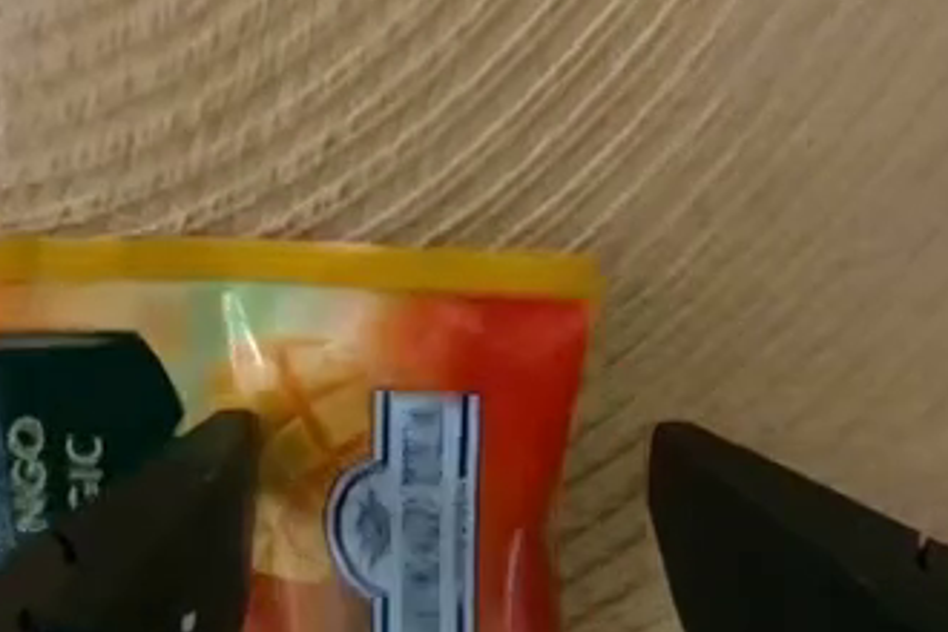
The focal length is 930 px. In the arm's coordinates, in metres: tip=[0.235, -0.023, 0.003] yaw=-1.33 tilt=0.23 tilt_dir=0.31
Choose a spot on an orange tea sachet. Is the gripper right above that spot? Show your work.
Orange tea sachet: pixel (285, 475)
Spot straight below the gripper: (463, 454)
Offset right in the image ≈ -0.021 m
Offset up in the image ≈ -0.003 m
Image right, in the arm's axes = (cos(yaw), sin(yaw)) = (cos(-1.33), sin(-1.33)) = (0.238, -0.971)
Image up, in the arm's axes = (-sin(yaw), cos(yaw)) = (0.971, 0.238)
Move = offset right · image right + offset up · image up = -0.021 · (0.238, -0.971) + (-0.003) · (0.971, 0.238) = (-0.008, 0.020) m
New position = tip + move = (0.235, -0.023) + (-0.008, 0.020) = (0.227, -0.003) m
Length of the move = √((-0.008)² + 0.020²) = 0.022 m
Lined up (within 0.02 m)? 0.022 ≥ 0.02, so no
